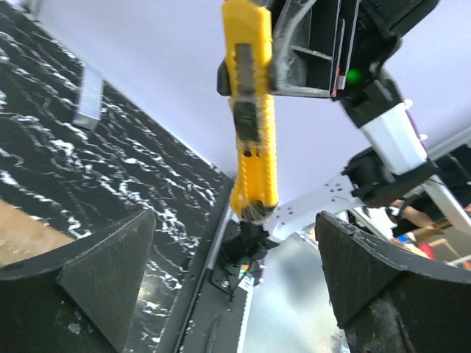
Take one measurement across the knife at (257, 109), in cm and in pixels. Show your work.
Physical span ≈ 2.2 cm
Edges: (232, 111), (275, 109)
Span in the image = √((275 − 232)² + (111 − 109)²) = 43 px
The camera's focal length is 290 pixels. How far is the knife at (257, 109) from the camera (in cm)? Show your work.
Depth = focal length × physical span / span in the image = 290 × 2.2 / 43 = 14.8 cm
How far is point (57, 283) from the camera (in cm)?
7.0
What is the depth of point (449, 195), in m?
0.966
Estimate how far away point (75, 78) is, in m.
0.693
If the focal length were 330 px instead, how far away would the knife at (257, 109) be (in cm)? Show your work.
Depth = focal length × physical span / span in the image = 330 × 2.2 / 43 = 16.9 cm
